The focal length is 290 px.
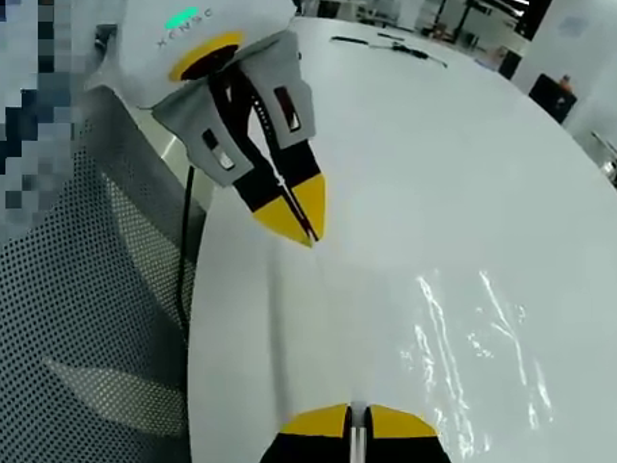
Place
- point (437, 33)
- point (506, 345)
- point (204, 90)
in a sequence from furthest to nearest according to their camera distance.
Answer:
point (437, 33) > point (506, 345) > point (204, 90)

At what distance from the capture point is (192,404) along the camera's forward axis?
15.6cm

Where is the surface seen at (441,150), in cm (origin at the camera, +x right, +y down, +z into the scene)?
(19.9, -13.0, 39.2)

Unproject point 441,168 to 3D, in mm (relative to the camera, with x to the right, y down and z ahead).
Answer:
(181, -92, 359)

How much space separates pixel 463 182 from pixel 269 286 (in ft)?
0.972

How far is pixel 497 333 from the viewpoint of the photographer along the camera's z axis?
207mm

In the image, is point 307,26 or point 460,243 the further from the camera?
point 307,26

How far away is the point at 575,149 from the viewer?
671mm

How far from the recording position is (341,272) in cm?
23.5

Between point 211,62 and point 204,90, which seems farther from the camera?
point 204,90

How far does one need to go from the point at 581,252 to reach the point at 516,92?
1.037m

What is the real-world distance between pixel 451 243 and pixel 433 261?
0.130 ft

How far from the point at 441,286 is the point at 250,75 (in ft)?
0.746

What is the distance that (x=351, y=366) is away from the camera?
0.608ft

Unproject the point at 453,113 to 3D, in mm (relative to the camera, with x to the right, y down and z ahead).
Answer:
(297, -265, 517)

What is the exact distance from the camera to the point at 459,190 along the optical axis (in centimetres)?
33.4

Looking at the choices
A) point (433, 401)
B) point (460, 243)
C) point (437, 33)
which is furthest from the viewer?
point (437, 33)

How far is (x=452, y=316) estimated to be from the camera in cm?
21.6

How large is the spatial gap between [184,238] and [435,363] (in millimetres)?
243

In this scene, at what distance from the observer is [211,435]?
5.69 inches

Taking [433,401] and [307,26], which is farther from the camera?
[307,26]

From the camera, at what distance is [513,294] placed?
0.236m

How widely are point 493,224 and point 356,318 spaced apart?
229mm
